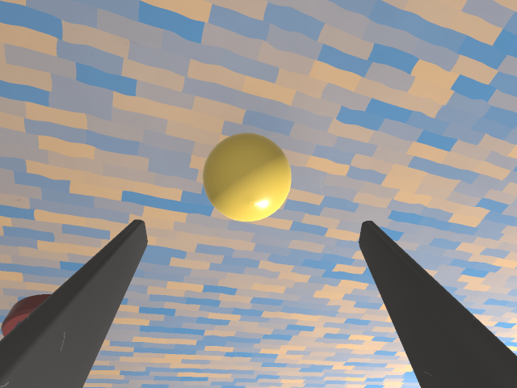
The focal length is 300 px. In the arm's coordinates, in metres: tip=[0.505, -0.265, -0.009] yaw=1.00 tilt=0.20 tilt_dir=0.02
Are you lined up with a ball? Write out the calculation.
Ball: pixel (246, 177)
Where the gripper would land: (242, 163)
Gap right in the picture ~ 0.002 m
Gap up in the picture ~ -0.007 m
Picture right, in the arm's axes = (cos(yaw), sin(yaw)) = (cos(1.00), sin(1.00)) = (0.540, 0.841)
Picture up, in the arm's axes = (-sin(yaw), cos(yaw)) = (-0.841, 0.540)
Move = gap right * picture right + gap up * picture up = 0.002 * (0.540, 0.841) + (-0.007) * (-0.841, 0.540) = (0.007, -0.002) m
New position = tip + move = (0.505, -0.265) + (0.007, -0.002) = (0.512, -0.267) m
Length of the move = sqrt(0.007**2 + (-0.002)**2) = 0.007 m
Lined up (within 0.02 m)? 0.007 < 0.02, so yes
